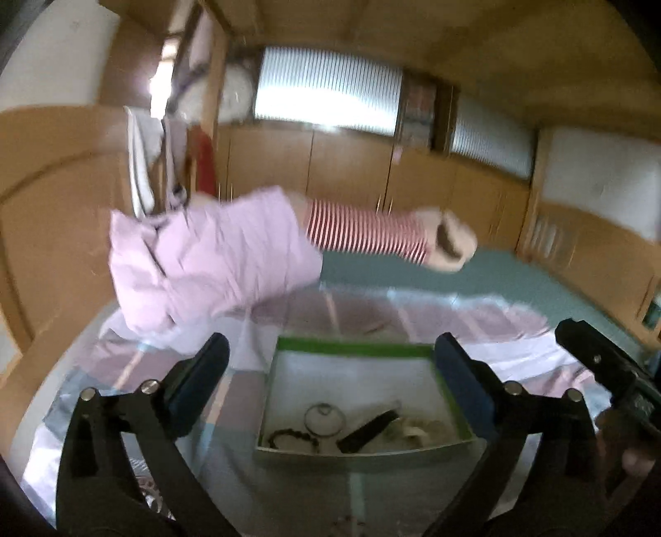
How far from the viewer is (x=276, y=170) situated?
3.609 feet

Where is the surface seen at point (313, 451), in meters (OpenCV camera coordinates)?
(-0.023, 0.254, 0.271)

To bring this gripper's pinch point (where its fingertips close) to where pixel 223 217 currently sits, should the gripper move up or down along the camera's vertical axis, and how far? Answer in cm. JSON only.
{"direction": "up", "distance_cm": 15.3}

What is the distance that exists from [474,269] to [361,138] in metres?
0.80

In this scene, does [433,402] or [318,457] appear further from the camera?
[433,402]

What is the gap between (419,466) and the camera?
0.823 ft

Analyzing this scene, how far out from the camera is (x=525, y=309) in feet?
2.25

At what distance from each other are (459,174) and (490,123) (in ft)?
1.44

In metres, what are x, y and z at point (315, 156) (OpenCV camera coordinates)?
(-0.070, -0.486, 1.098)

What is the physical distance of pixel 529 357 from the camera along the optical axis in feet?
1.55

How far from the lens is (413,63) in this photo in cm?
88.4

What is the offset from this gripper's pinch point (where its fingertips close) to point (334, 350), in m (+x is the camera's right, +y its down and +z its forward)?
(0.007, 0.113, 0.282)

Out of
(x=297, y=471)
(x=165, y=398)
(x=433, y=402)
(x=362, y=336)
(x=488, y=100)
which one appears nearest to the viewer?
(x=165, y=398)

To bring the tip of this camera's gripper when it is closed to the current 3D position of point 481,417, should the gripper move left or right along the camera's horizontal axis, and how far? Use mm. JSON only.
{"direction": "right", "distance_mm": 52}

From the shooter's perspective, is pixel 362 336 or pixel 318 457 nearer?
pixel 318 457

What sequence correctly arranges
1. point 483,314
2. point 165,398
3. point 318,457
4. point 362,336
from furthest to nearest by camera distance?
point 483,314
point 362,336
point 318,457
point 165,398

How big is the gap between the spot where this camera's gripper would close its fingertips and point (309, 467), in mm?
235

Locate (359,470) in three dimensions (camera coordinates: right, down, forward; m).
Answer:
(0.037, 0.264, 0.241)

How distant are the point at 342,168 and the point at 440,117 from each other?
0.73m

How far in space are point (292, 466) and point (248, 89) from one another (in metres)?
1.31

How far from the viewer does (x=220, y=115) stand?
93.6 cm

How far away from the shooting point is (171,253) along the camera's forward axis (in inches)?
19.51

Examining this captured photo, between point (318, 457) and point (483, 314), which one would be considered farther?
point (483, 314)

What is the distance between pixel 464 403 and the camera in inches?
3.01

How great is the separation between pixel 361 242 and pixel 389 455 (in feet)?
2.75

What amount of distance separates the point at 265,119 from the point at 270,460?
1276mm

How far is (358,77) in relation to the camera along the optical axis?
40.12 inches
